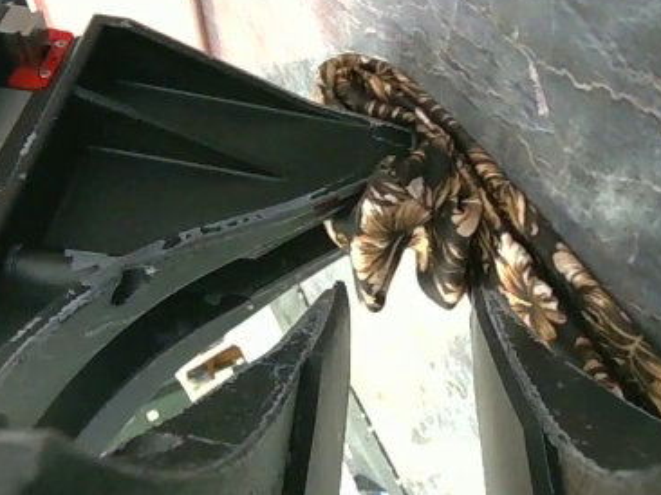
Along the gripper's pointing direction, the fabric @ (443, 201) lies ahead of the fingertips by 26 millimetres.
